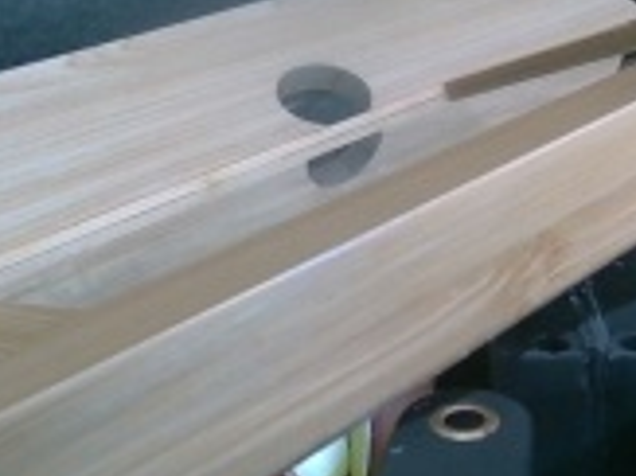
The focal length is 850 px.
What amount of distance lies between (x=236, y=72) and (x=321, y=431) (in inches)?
15.98

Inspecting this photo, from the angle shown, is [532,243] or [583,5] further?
[583,5]

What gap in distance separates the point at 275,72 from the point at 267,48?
0.02m

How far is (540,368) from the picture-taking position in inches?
3.06

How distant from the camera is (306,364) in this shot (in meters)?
0.07

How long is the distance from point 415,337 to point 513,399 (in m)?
0.01

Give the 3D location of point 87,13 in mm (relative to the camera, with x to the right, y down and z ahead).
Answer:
(-387, -388, 1556)

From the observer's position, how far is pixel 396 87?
0.47 meters

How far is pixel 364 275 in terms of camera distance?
0.07 meters

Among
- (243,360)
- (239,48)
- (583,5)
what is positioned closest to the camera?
(243,360)

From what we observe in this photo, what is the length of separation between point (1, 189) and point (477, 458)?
0.36 meters

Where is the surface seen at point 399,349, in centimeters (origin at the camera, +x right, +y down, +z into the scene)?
(0.7, 1.0, 7.3)

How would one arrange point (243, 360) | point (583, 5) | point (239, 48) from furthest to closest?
point (583, 5)
point (239, 48)
point (243, 360)

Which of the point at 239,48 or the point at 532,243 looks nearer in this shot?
the point at 532,243

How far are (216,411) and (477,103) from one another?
28.7 cm

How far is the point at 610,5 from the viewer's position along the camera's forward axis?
0.55m

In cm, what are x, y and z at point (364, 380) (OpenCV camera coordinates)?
(0.4, 1.2, 7.2)

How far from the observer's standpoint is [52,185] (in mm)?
397

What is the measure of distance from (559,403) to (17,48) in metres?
1.51

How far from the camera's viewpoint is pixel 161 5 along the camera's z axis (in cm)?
159.4

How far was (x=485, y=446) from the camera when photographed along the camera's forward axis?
2.66 inches

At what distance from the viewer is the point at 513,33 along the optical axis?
1.687 feet
